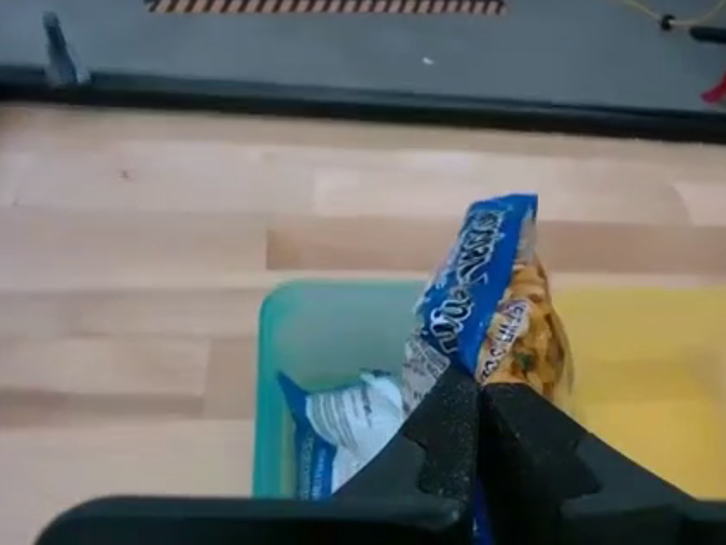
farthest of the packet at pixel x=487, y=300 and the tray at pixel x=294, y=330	the tray
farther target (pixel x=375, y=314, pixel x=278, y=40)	pixel x=278, y=40
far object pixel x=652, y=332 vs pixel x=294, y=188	pixel x=294, y=188
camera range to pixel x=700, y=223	41.7 centimetres
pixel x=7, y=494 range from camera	26.2 centimetres
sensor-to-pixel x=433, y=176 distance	42.5 centimetres
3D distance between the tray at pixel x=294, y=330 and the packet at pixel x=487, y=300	15.7 centimetres
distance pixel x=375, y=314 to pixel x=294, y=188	17.2 centimetres
